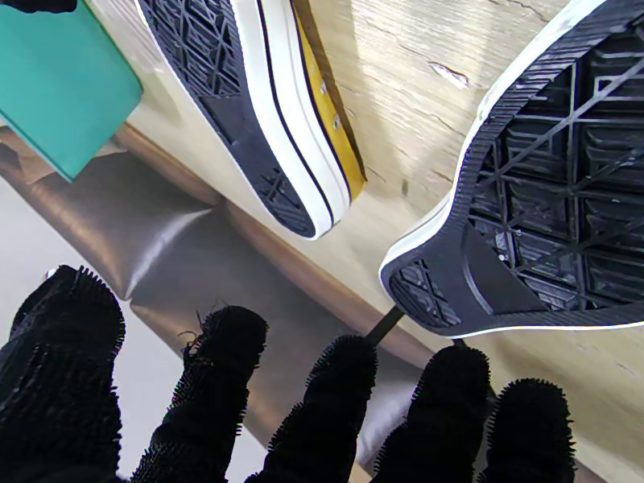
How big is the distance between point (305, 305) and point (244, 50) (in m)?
0.407

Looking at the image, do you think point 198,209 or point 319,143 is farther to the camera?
point 198,209

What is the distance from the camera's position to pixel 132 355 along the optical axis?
58.1cm

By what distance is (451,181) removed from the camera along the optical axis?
266 millimetres

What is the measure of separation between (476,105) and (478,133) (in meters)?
0.065

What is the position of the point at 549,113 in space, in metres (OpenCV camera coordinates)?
(0.061, -0.034, 0.135)

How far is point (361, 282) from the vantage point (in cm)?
52.0

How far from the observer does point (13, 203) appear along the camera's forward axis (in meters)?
0.650

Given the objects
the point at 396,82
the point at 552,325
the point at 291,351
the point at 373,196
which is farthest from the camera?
the point at 291,351

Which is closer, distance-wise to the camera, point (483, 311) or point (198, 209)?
point (483, 311)

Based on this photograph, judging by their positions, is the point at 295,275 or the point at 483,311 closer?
the point at 483,311

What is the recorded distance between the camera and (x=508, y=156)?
15.2cm

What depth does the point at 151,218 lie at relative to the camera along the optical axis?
2.175 ft

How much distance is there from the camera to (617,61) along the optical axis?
11.8cm

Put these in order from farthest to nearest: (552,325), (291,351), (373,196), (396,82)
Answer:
1. (291,351)
2. (373,196)
3. (396,82)
4. (552,325)

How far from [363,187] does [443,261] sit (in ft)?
0.441

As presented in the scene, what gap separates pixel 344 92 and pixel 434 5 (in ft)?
0.283

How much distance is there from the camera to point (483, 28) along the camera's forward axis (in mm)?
183

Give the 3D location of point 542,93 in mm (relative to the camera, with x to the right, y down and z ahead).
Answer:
(58, -39, 134)

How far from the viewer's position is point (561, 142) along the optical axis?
13.7cm

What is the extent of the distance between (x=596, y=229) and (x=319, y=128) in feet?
0.514

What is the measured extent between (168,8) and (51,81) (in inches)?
12.00

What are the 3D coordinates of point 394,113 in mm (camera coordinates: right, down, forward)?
(37, -68, 254)
